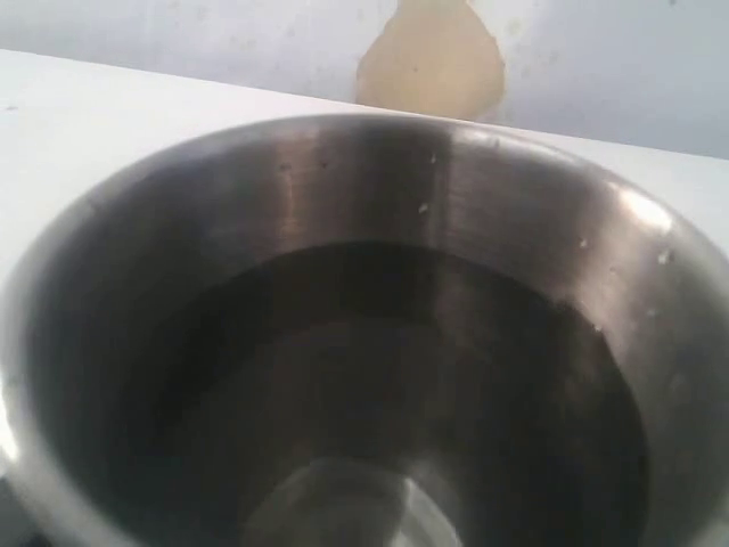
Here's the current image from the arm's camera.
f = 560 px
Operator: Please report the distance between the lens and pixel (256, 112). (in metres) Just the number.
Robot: 0.427
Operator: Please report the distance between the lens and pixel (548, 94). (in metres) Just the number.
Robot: 0.400
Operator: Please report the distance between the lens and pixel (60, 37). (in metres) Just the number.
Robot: 0.486
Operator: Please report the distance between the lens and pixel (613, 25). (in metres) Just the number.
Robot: 0.364
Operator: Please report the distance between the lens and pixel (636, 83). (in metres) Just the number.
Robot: 0.381
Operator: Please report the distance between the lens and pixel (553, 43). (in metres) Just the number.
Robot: 0.380
